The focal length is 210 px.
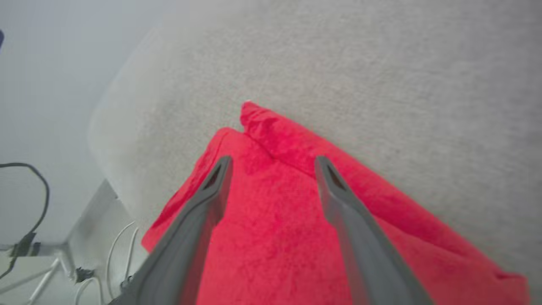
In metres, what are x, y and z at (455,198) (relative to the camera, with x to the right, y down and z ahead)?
(0.110, 0.030, 0.118)

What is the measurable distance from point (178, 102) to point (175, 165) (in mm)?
92

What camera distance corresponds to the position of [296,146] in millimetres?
161

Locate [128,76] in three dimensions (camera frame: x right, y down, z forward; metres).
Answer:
(-0.289, -0.147, 0.416)

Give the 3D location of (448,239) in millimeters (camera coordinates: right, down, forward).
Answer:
(96, 49, 107)

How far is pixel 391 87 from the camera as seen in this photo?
15.8cm

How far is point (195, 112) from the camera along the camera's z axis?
0.855ft

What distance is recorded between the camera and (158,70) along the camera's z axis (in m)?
0.352

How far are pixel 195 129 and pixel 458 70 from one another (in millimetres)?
250

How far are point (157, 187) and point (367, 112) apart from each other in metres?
0.254

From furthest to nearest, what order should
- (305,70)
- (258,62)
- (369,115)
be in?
(258,62) > (305,70) > (369,115)

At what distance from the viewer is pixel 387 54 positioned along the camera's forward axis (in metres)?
0.169

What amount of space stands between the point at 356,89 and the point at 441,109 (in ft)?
0.197

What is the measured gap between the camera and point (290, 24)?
23.7cm

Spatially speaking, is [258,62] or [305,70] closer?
[305,70]

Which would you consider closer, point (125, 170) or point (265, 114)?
point (265, 114)

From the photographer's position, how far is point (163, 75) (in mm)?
336

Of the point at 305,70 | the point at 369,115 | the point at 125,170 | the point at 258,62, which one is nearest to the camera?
the point at 369,115

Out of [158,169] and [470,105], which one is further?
[158,169]

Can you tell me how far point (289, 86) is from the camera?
0.203 m

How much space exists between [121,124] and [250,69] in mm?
271

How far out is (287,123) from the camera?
17.0 cm

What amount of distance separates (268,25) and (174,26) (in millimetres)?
250
